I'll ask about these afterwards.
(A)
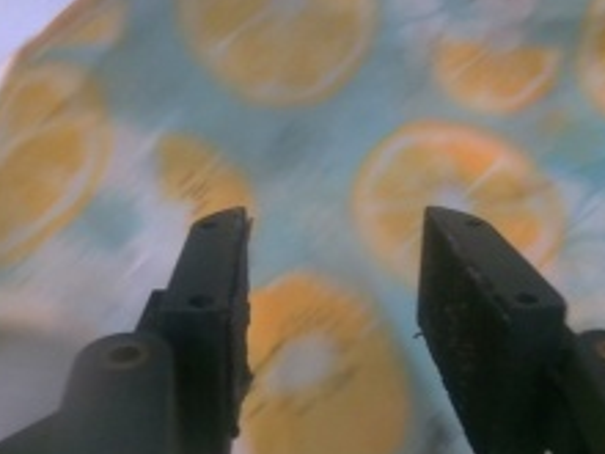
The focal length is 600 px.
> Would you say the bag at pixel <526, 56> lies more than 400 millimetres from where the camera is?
no
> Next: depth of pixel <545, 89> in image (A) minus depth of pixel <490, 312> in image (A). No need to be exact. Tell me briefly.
About 93 millimetres further away.
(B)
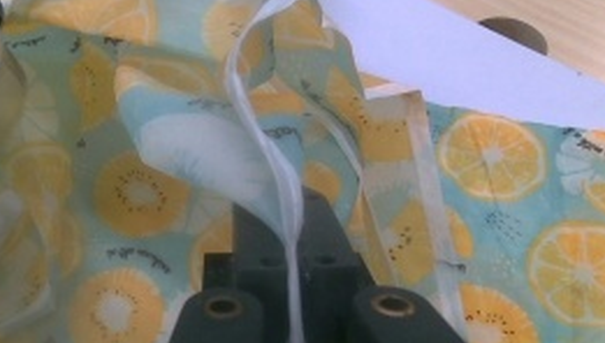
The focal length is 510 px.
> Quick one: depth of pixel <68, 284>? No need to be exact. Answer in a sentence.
I'd say 205 millimetres.
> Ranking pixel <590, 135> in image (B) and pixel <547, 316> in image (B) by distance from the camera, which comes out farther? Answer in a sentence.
It would be pixel <590, 135> in image (B).
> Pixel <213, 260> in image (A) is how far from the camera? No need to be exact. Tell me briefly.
84 millimetres or so.
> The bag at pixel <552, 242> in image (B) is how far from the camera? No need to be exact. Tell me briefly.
Looks like 255 millimetres.
